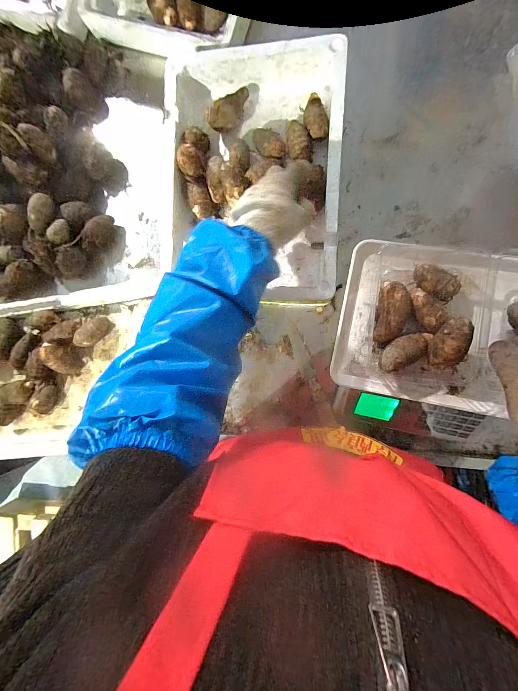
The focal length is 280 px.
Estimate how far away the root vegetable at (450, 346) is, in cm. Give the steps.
Edge pixels: (452, 317), (452, 368)
Physical span ≈ 6.2 cm
Span in pixels = 368 − 317 = 51 px
Depth = focal length × physical span / span in pixels = 280 × 6.2 / 51 = 34.0 cm
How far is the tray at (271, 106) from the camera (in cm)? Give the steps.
Edge pixels: (263, 43), (265, 300)
Physical span ≈ 42.5 cm
Span in pixels = √((265 − 263)² + (300 − 43)²) = 257 px
Depth = focal length × physical span / span in pixels = 280 × 42.5 / 257 = 46.3 cm
